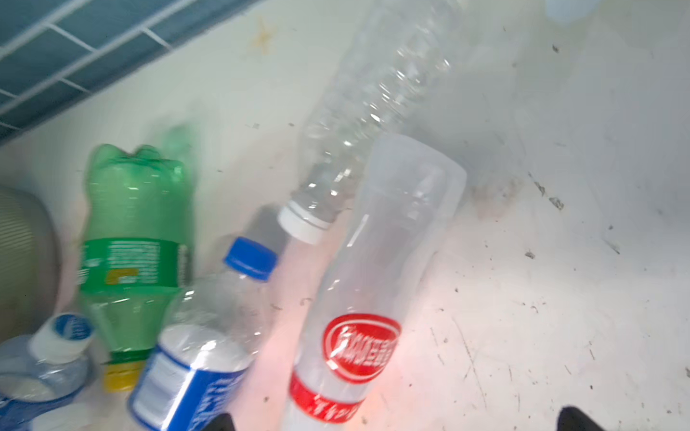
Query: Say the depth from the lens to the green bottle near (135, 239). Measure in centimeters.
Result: 24
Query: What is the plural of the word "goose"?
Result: Geese
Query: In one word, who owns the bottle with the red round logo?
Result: Unknown
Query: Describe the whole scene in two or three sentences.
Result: Several plastic bottles lie on a pale, scuffed surface scattered with small dark specks. They include a green one, some clear ones with blue labels or white caps, and a frosted one with red markings. Blue-grey tiles with light grout lines run across the top left corner.
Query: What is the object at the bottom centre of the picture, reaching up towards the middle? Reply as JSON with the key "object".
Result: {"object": "frosted plastic bottle with red markings"}
